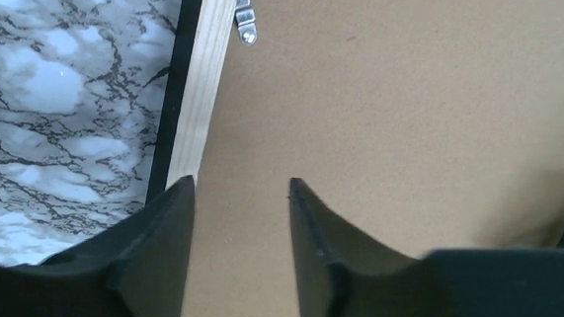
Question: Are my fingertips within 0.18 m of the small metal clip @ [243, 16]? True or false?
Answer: True

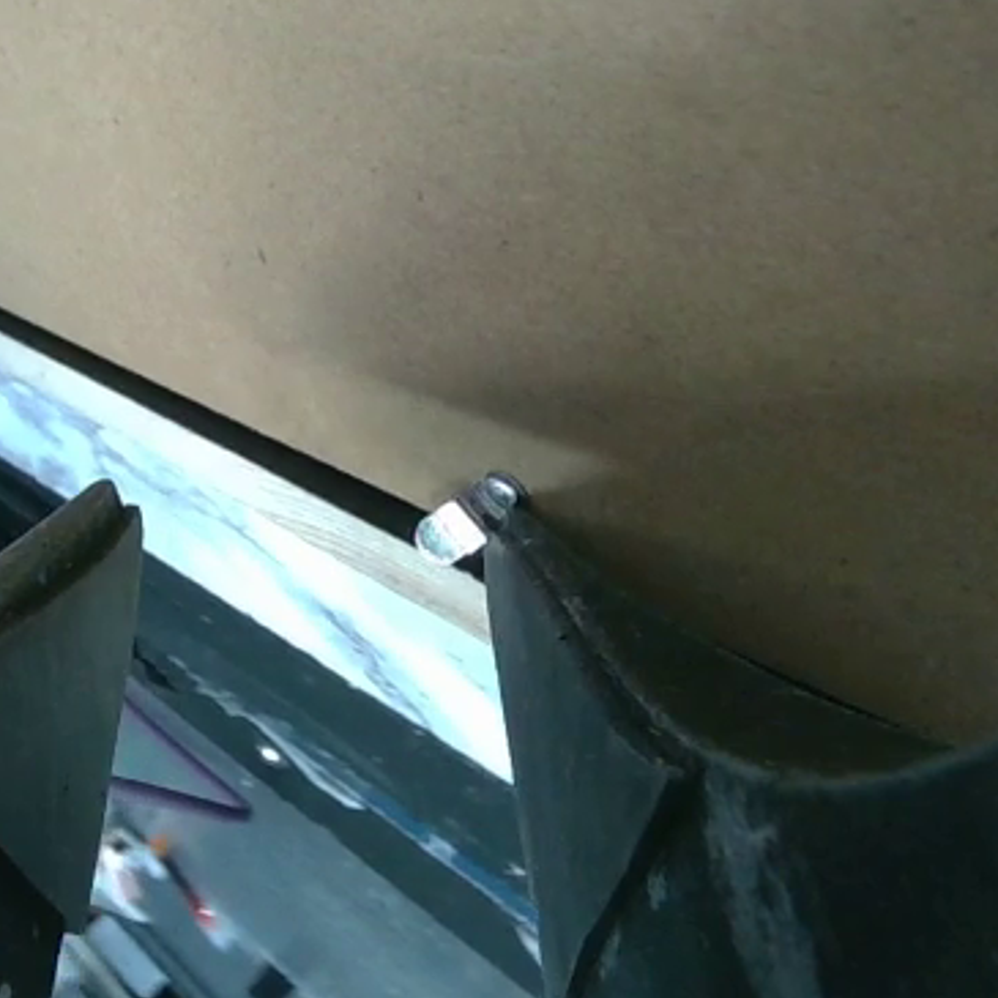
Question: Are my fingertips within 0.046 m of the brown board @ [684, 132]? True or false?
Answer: False

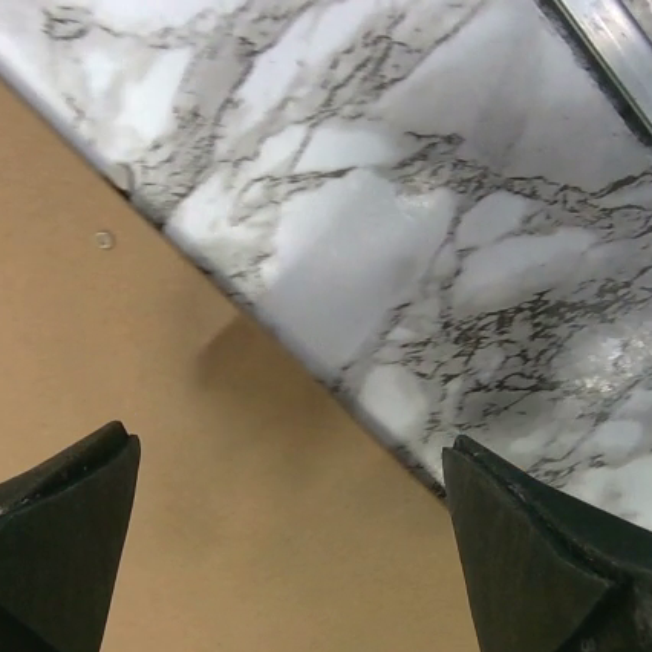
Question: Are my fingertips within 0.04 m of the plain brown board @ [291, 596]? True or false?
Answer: False

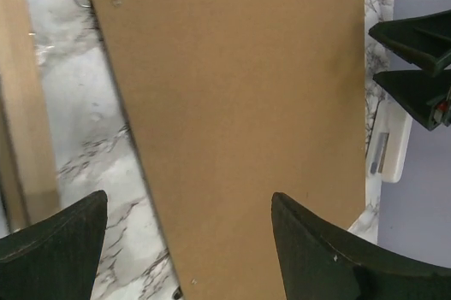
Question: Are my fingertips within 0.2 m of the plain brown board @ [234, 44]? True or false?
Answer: True

